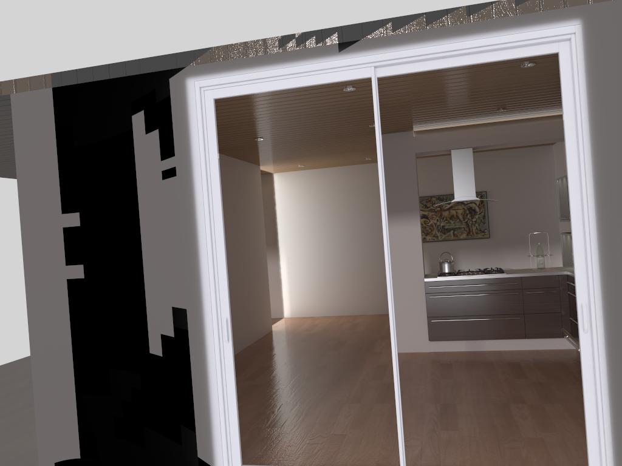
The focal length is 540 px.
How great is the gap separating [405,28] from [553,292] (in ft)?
13.6

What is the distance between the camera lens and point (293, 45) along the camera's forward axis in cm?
332

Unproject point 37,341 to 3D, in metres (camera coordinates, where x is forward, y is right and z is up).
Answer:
(3.79, -1.93, -0.77)

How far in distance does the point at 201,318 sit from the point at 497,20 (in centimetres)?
253

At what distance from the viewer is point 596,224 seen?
2948 millimetres

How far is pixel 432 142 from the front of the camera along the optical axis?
649 cm

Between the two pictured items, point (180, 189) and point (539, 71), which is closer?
point (180, 189)

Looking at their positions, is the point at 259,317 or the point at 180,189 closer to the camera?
the point at 180,189

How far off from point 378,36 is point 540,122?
12.4 feet

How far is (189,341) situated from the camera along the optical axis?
3.52 metres

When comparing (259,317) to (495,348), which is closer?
(495,348)

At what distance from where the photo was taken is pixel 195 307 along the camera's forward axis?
3506mm

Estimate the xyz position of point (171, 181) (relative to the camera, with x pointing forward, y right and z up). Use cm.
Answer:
(353, -91, 34)

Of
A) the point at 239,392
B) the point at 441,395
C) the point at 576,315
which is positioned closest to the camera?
the point at 441,395

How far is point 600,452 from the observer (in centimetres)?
301

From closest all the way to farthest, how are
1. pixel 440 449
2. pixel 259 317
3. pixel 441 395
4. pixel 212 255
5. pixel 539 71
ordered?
pixel 212 255 < pixel 440 449 < pixel 539 71 < pixel 441 395 < pixel 259 317

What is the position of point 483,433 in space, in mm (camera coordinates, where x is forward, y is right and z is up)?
(3954, 1268, -1474)

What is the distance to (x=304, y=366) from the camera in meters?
6.30

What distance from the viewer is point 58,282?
374 centimetres

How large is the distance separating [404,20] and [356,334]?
557 centimetres

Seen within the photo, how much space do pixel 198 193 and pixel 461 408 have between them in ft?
9.30

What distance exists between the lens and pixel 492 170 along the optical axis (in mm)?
9130

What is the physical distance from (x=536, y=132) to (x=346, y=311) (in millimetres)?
4806
